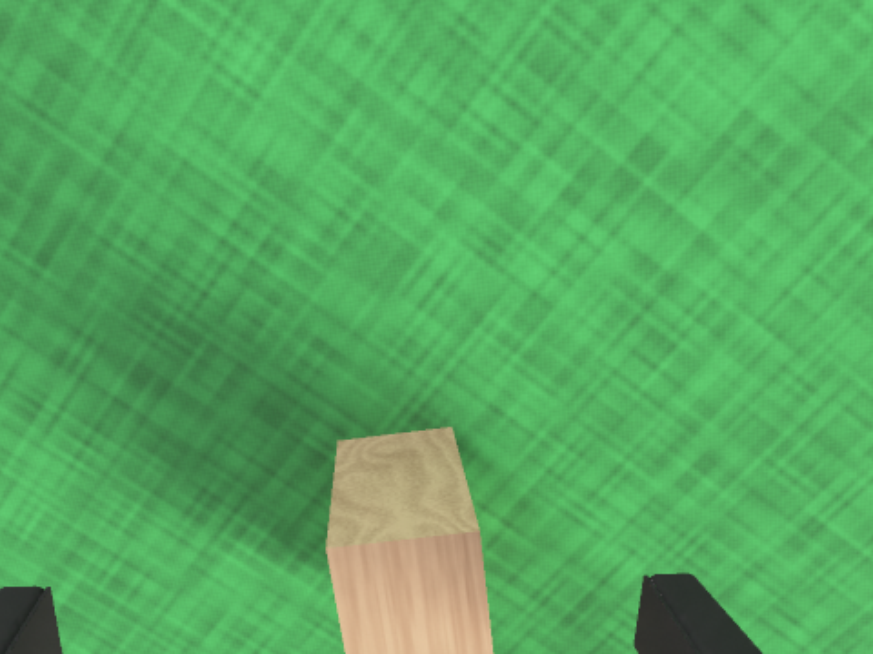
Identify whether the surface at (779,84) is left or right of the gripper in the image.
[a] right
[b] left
a
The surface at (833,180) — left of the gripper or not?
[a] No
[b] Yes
a
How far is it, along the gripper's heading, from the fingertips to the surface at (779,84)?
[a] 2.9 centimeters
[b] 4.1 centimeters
a
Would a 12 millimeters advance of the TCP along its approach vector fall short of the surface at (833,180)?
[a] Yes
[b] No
a
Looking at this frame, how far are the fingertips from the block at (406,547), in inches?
0.9 inches
